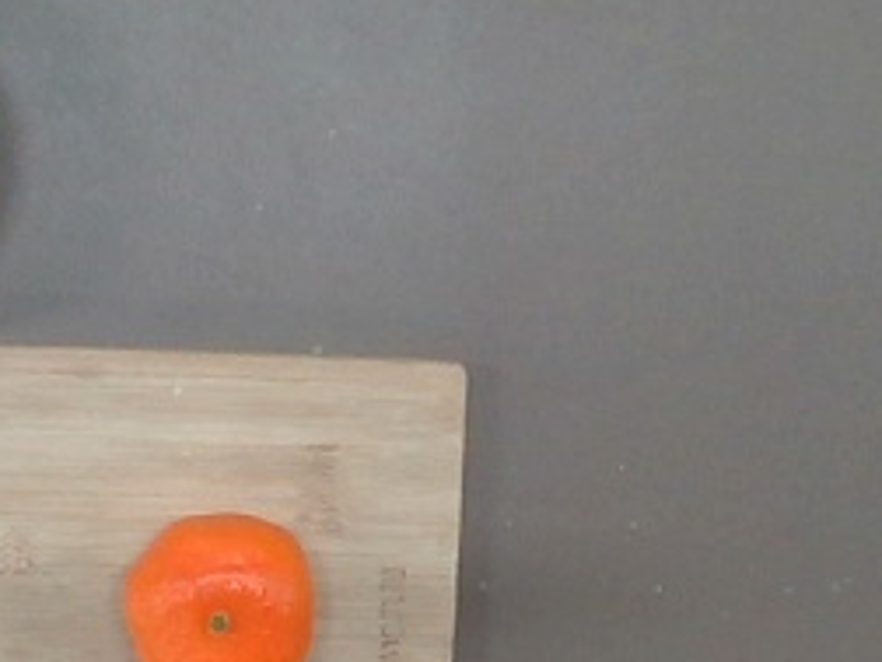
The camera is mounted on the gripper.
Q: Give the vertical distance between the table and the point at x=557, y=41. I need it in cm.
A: 0.0cm
